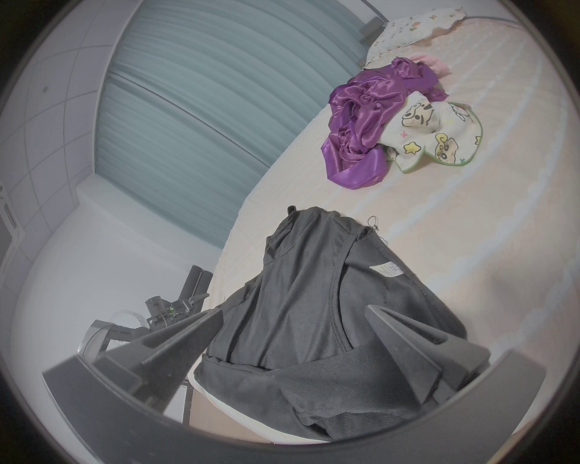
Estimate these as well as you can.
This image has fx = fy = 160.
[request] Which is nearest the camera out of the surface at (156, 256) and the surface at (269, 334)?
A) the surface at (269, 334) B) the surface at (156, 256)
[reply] A
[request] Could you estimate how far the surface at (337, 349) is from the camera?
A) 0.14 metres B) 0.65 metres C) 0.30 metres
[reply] A
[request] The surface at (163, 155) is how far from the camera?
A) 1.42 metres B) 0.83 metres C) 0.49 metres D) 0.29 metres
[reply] A
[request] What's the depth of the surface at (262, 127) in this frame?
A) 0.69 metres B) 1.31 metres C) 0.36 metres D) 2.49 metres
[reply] B
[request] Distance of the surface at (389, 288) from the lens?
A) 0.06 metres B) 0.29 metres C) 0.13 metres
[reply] C
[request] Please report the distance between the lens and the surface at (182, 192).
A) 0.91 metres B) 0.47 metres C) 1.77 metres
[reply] C
